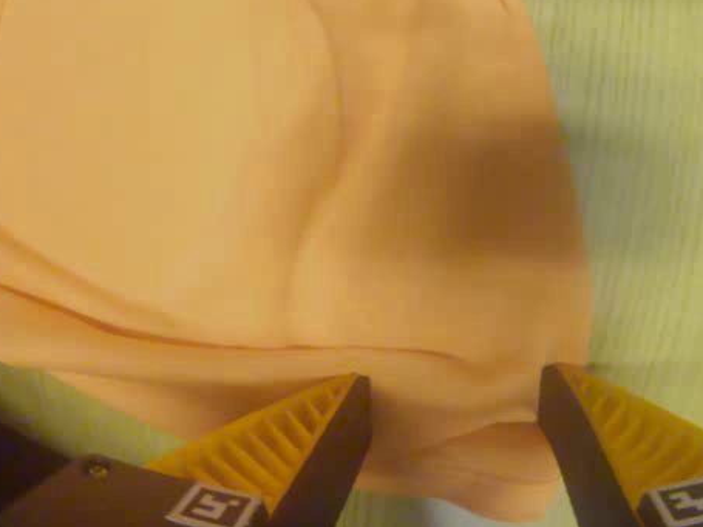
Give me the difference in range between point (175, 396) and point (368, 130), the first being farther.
3.2 cm
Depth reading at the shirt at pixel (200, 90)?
12.1 cm
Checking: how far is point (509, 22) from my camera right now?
10.5 cm
